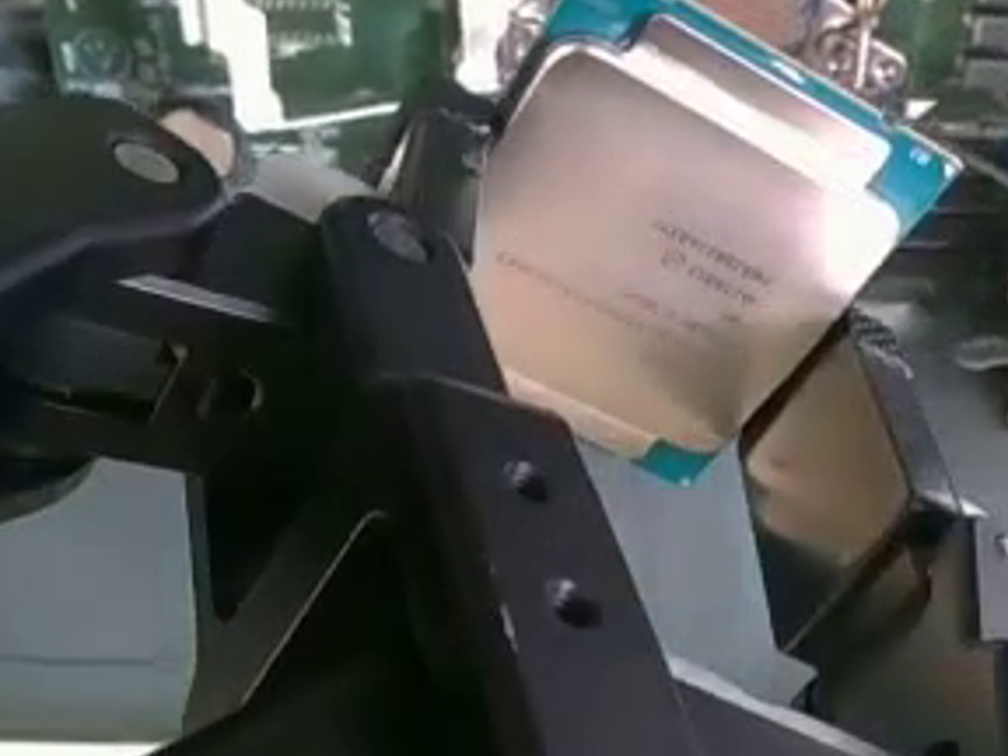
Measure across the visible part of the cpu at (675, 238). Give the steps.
True size ≈ 4.2 cm
Opposite edges: (497, 132), (824, 328)
Apparent size = √((824 − 497)² + (328 − 132)²) = 381 px
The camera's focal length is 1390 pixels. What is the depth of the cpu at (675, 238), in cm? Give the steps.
Distance from the camera = focal length × true size / apparent size = 1390 × 4.2 / 381 = 15.3 cm
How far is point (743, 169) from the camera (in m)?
0.139
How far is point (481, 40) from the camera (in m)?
0.301
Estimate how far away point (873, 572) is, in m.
0.128
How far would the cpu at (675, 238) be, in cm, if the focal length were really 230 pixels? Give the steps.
Distance from the camera = focal length × true size / apparent size = 230 × 4.2 / 381 = 2.5 cm
